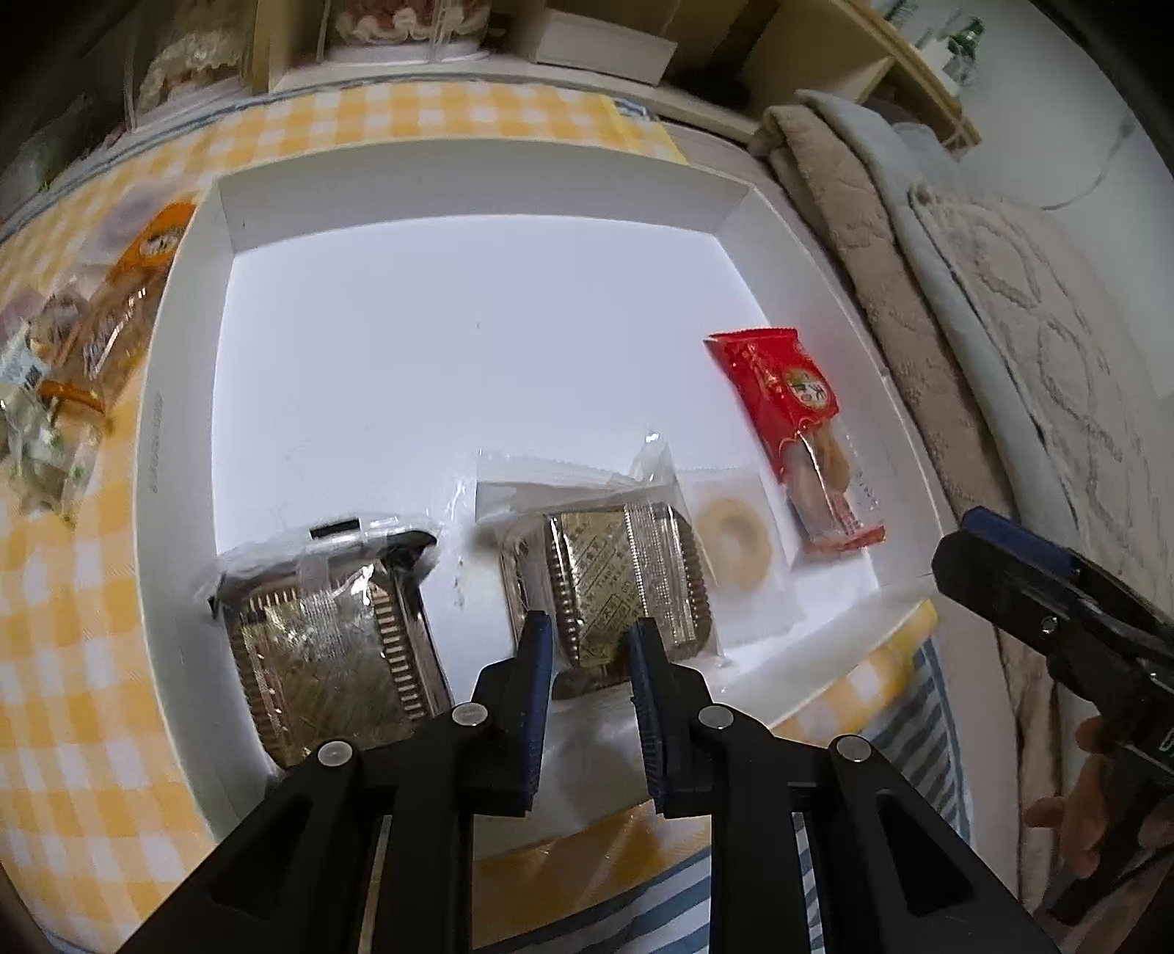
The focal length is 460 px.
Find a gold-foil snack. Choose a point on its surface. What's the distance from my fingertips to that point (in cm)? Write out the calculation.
Where the fingertips would meet: pixel (587, 633), depth ≈ 13.1 cm
Gold-foil snack: pixel (605, 568), depth ≈ 13.0 cm
Forward = object depth − fingertip depth = 13.0 − 13.1 = -0.1 cm
Right of the fingertips ≈ 0.5 cm
Down from the fingertips ≈ -1.9 cm
Total distance = √(forward² + right² + down²) = √((-0.1)² + 0.5² + (-1.9)²) = 2.0 cm
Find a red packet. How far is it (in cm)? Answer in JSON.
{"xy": [789, 398], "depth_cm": 19.4}
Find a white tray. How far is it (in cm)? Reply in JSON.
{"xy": [373, 316], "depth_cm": 16.4}
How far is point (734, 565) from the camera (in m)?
0.183
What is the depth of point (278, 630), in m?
0.095
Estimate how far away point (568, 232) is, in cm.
21.5
